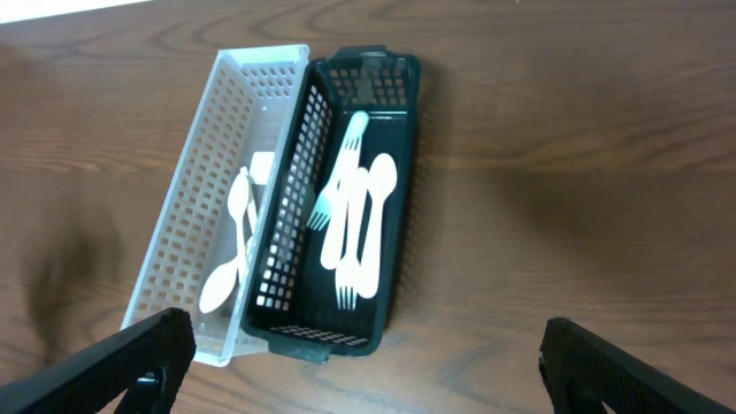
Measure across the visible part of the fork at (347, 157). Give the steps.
True size ≈ 15.3 cm
Edges: (317, 229), (366, 113)
Apparent size = √((366 − 317)² + (229 − 113)²) = 126 px
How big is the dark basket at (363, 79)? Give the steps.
True size ≈ 30.3 cm
Edges: (304, 359), (369, 46)
Apparent size = √((369 − 304)² + (359 − 46)²) = 320 px
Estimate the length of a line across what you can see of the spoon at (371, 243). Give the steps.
True size ≈ 15.7 cm
Edges: (362, 295), (387, 154)
Apparent size = √((387 − 362)² + (295 − 154)²) = 143 px
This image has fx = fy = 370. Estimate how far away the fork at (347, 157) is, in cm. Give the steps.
Depth = focal length × true size ÷ apparent size = 370 × 15.3 ÷ 126 = 44.9 cm
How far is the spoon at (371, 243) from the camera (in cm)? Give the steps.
Depth = focal length × true size ÷ apparent size = 370 × 15.7 ÷ 143 = 40.6 cm
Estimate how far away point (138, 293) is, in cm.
36.1
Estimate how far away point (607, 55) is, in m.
0.413
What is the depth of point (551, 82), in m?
0.420
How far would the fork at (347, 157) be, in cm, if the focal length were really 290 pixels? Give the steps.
Depth = focal length × true size ÷ apparent size = 290 × 15.3 ÷ 126 = 35.2 cm
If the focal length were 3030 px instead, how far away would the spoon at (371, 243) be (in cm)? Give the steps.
Depth = focal length × true size ÷ apparent size = 3030 × 15.7 ÷ 143 = 332.7 cm
